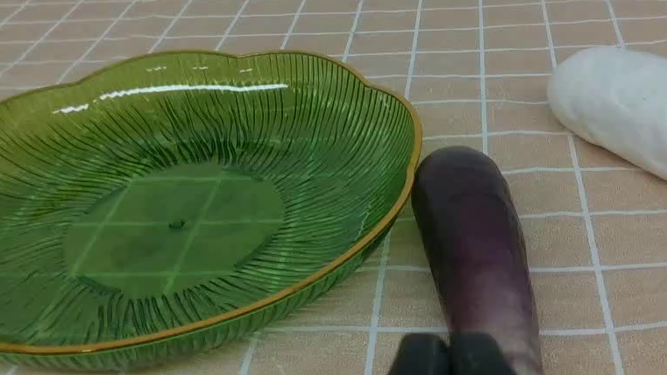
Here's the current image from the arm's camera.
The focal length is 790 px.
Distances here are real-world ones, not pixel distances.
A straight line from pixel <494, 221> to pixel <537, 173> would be 98 mm long.
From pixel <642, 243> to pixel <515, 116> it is 135 mm.
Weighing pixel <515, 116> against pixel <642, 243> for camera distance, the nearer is pixel <642, 243>.
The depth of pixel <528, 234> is 370 mm.
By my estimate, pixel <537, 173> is 413 mm from the camera.
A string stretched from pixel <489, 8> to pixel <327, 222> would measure 297 mm.
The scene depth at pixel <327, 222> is 391 mm.
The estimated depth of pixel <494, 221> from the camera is 326 mm.
